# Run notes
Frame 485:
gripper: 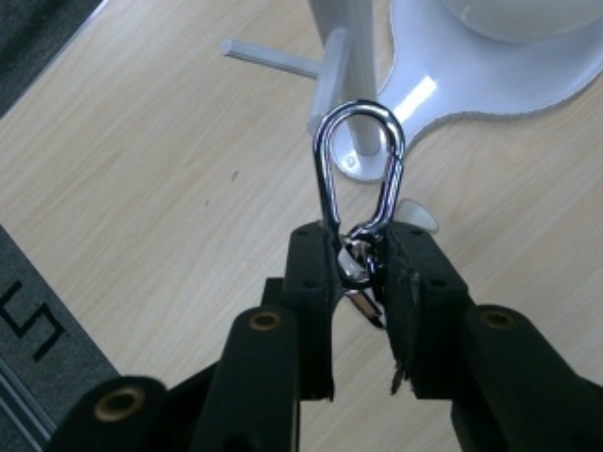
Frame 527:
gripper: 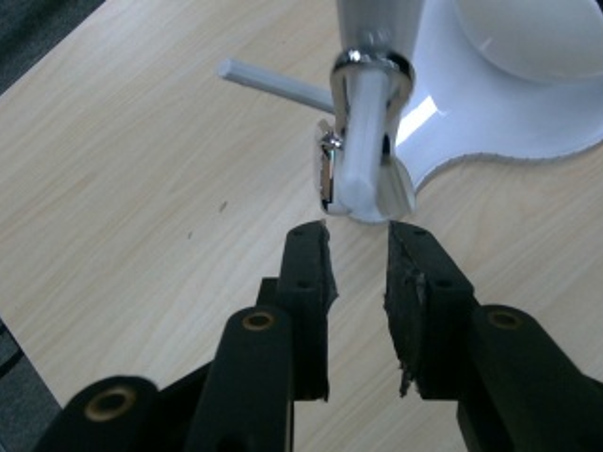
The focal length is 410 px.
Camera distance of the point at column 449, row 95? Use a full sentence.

The camera is separated from the point at column 449, row 95 by 10.9 inches.

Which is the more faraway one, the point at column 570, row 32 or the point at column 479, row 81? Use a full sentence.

Of the point at column 570, row 32 and the point at column 479, row 81, the more remote from the camera is the point at column 479, row 81.

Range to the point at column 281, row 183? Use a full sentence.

The picture puts the point at column 281, row 183 at a depth of 12.0 inches.

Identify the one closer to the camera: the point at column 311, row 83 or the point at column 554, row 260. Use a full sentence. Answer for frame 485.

Of the point at column 311, row 83 and the point at column 554, row 260, the lower depth value goes to the point at column 554, row 260.

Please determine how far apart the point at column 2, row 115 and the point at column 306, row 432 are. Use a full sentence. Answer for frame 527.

A straight line from the point at column 2, row 115 to the point at column 306, row 432 would be 13.8 inches long.

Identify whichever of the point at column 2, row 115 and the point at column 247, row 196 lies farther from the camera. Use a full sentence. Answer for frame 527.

Between the point at column 2, row 115 and the point at column 247, row 196, the more distant from the lens is the point at column 2, row 115.

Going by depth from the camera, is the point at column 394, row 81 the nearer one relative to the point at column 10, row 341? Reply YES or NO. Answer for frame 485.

YES.

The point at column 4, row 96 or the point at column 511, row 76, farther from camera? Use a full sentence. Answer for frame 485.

Looking at the point at column 4, row 96 and the point at column 511, row 76, the one further back is the point at column 4, row 96.

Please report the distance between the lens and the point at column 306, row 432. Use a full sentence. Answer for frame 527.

The point at column 306, row 432 is at a depth of 10.9 inches.

